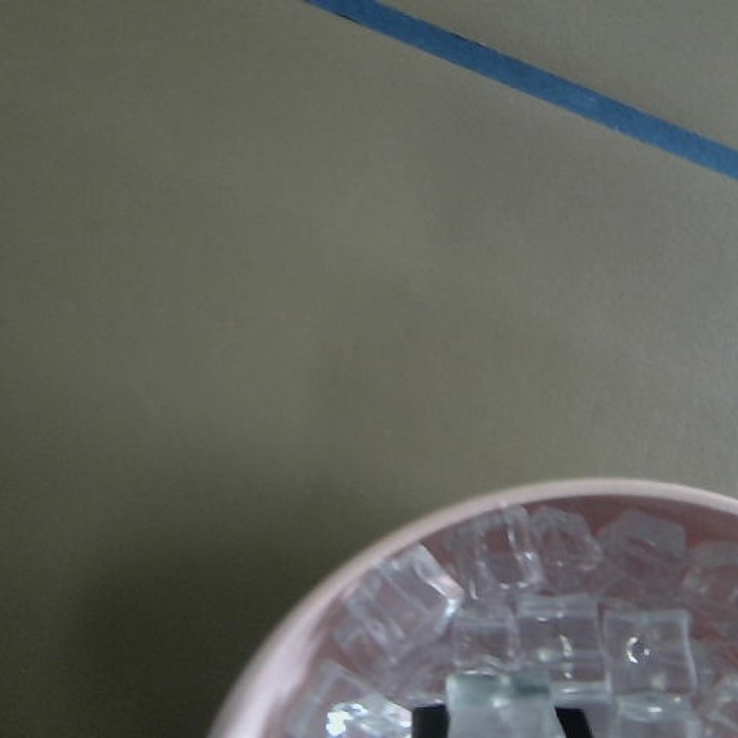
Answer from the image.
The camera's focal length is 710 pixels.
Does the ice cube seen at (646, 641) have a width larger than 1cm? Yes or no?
Yes

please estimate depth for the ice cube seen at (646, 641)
20.7cm or so.

